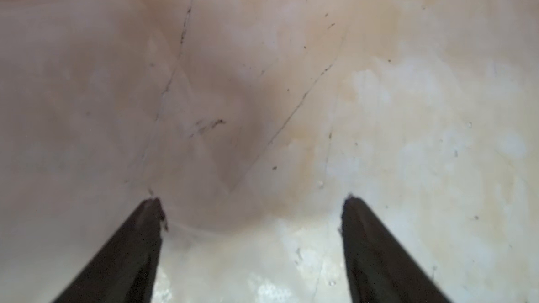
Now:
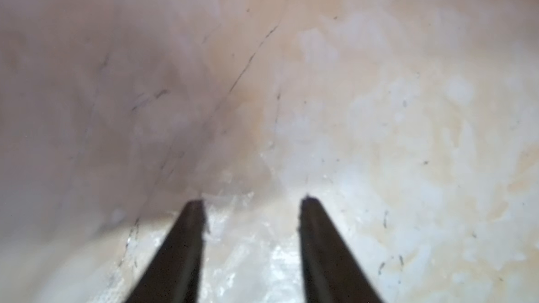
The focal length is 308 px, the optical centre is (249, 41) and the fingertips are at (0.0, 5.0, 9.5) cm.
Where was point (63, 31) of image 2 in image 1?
[129, 55]
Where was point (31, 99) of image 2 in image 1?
[93, 118]
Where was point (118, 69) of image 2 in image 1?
[179, 96]
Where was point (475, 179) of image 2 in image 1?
[528, 240]
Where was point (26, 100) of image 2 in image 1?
[89, 119]
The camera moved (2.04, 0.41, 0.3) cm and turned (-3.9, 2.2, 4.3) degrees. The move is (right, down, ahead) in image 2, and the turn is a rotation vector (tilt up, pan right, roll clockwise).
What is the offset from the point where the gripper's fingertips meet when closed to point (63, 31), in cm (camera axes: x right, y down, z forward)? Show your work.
In image 1: (129, 55)
Lens distortion: small
With the camera's turn undone = (129, 55) rotated by (3.9, -2.2, -4.3) degrees = (116, 44)
Shift in x = 116 − 63 = 53 px
Pixels from centre = 116 − 249 = -133 px
Depth = (focal length × move right − pixels from centre × move ahead) / shift = (308 × 2.04 − (-133) × 0.3) / 53 = (628.32 − (-39.9)) / 53 = 668.22 / 53 = 12.6 cm
Right of the camera = (x − centre x) × depth / focal length = (63 − 249) × 12.6 / 308 = -7.6 cm
Down from the camera = (y − centre y) × depth / focal length = (31 − 41) × 12.6 / 308 = -0.4 cm
Offset = (right, down, depth) − fingertips = (-7.6, -0.4, 12.6) − (0.0, 5.0, 9.5) = (-7.6, -5.4, 3.1) cm
Between the fingers? no
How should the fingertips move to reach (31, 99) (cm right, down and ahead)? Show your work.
In image 1: (93, 118)
Lens distortion: small
With the camera's turn undone = (93, 118) rotated by (3.9, -2.2, -4.3) degrees = (86, 109)
Shift in x = 86 − 31 = 55 px
Pixels from centre = 86 − 249 = -163 px
Depth = (focal length × move right − pixels from centre × move ahead) / shift = (308 × 2.04 − (-163) × 0.3) / 55 = (628.32 − (-48.9)) / 55 = 677.22 / 55 = 12.3 cm
Right of the camera = (x − centre x) × depth / focal length = (31 − 249) × 12.3 / 308 = -8.7 cm
Down from the camera = (y − centre y) × depth / focal length = (99 − 41) × 12.3 / 308 = 2.3 cm
Offset = (right, down, depth) − fingertips = (-8.7, 2.3, 12.3) − (0.0, 5.0, 9.5) = (-8.7, -2.7, 2.8) cm
Between the fingers? no
